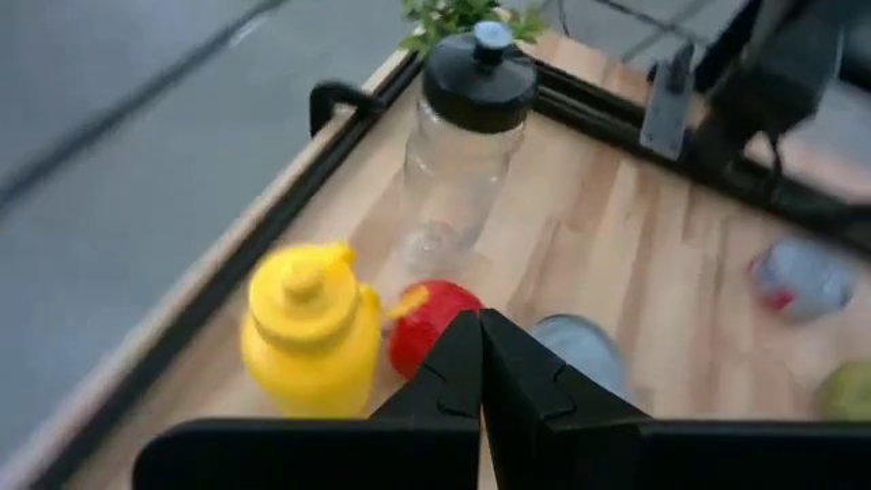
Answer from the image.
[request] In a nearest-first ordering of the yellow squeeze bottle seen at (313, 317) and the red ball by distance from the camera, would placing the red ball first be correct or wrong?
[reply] Wrong.
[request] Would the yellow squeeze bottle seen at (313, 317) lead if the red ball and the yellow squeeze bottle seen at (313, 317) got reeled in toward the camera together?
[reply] Yes.
